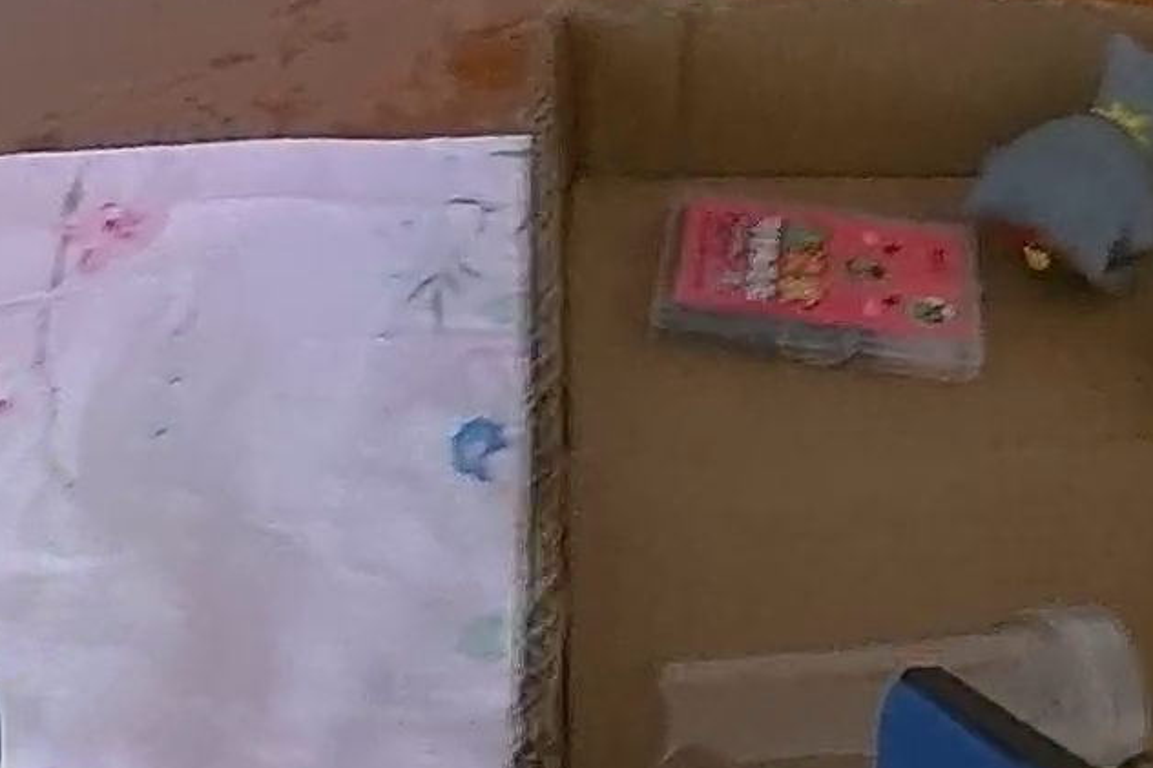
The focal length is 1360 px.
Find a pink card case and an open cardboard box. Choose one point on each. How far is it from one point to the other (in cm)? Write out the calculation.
Pink card case: at (821, 292), depth ≈ 34.3 cm
Open cardboard box: at (542, 411), depth ≈ 25.8 cm
Gap in the image plane ≈ 8.4 cm
Depth gap = 34.3 - 25.8 = 8.5 cm
Distance = √(gap in the image plane² + depth gap²) = √(8.4² + 8.5²) = 12.0 cm
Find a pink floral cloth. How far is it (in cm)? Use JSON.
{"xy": [19, 447], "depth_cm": 35.5}
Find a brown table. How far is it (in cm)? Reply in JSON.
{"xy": [183, 10], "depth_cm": 52.2}
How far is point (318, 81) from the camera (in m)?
0.48
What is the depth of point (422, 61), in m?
0.48
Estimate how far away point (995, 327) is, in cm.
34.5
